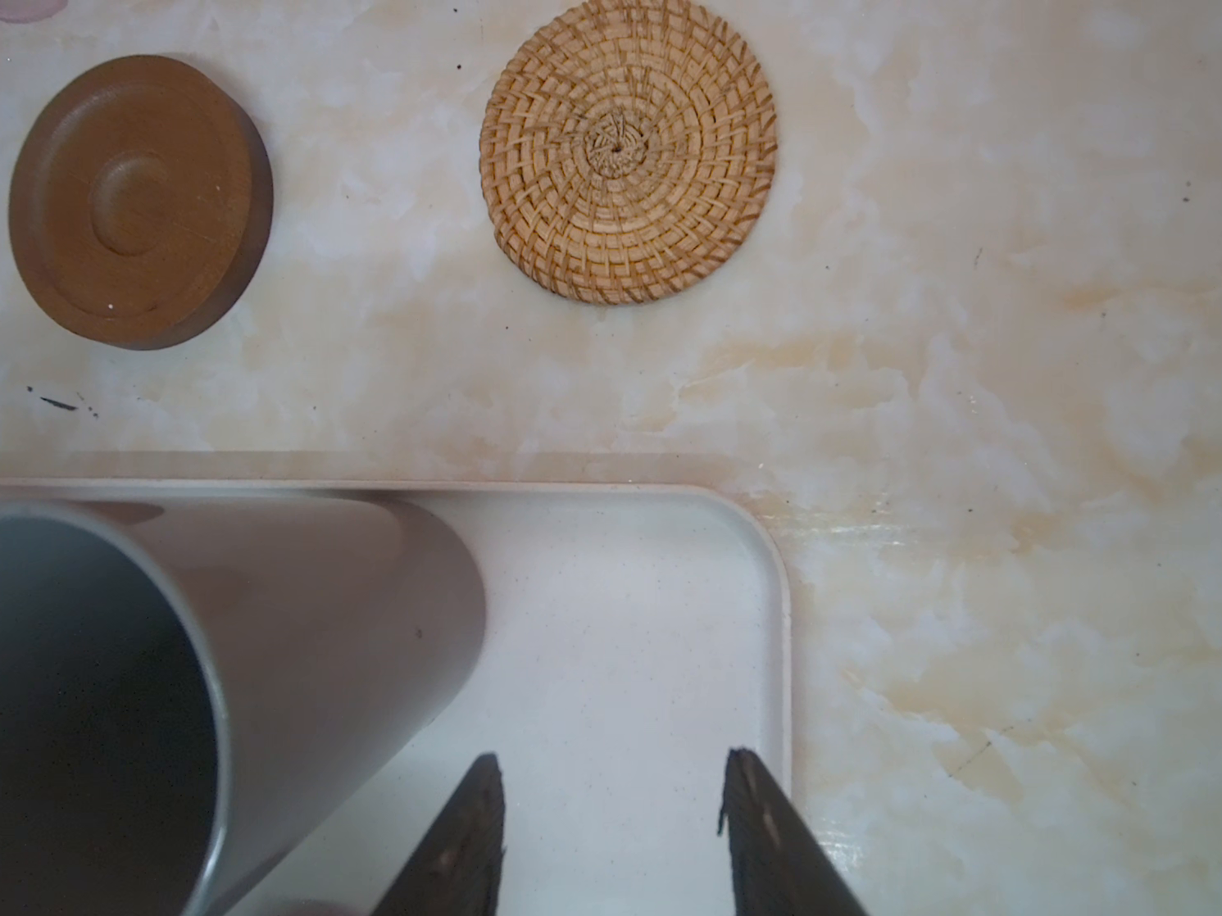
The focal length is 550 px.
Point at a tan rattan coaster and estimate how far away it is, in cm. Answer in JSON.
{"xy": [629, 145], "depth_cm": 19.7}
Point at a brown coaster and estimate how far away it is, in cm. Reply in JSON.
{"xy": [143, 169], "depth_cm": 22.1}
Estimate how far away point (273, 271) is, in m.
0.219
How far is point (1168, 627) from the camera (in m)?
0.171
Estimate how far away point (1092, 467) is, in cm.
17.7
